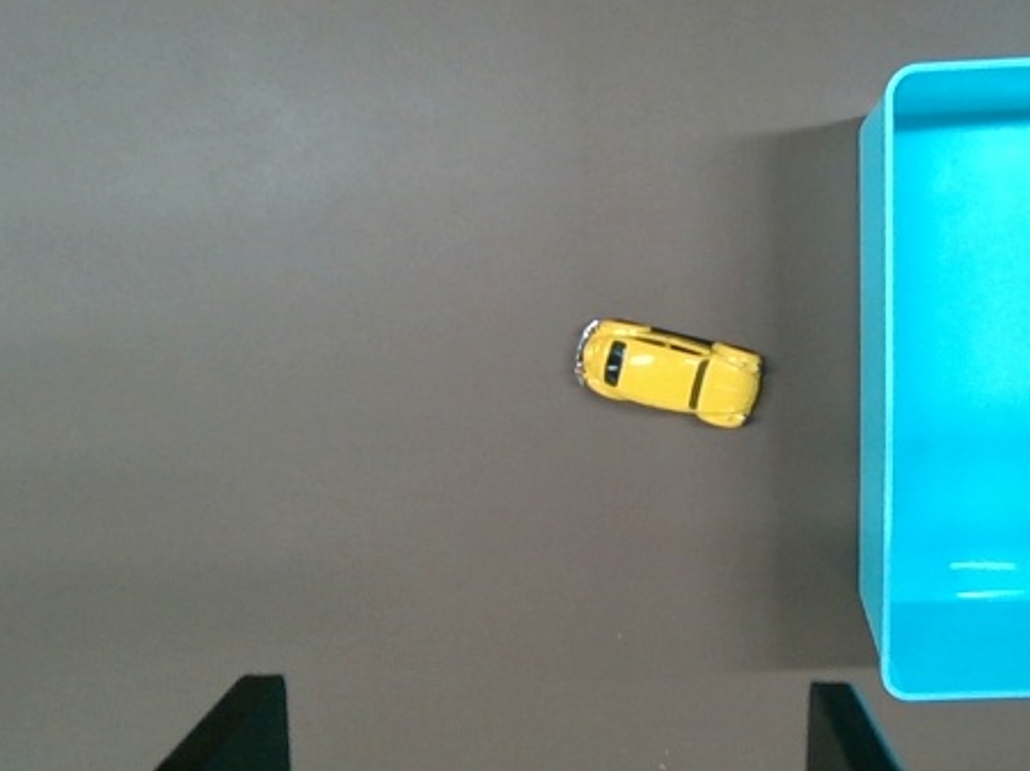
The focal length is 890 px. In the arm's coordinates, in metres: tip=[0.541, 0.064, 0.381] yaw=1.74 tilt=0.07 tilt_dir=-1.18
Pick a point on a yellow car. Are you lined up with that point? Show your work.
Yellow car: at (637, 362)
Spot straight below the gripper: (632, 399)
Gap right in the image ≈ 0.004 m
Gap up in the image ≈ 0.022 m
Image right, in the arm's axes = (cos(yaw), sin(yaw)) = (cos(1.74), sin(1.74)) = (-0.168, 0.986)
Image up, in the arm's axes = (-sin(yaw), cos(yaw)) = (-0.986, -0.168)
Move = gap right × image right + gap up × image up = 0.004 × (-0.168, 0.986) + 0.022 × (-0.986, -0.168) = (-0.022, 0.000) m
Goal = tip + move = (0.541, 0.064) + (-0.022, 0.000) = (0.519, 0.064) m
Distance to move = √((-0.022)² + 0.000²) = 0.022 m
Lined up (within 0.02 m)? 0.022 ≥ 0.02, so no
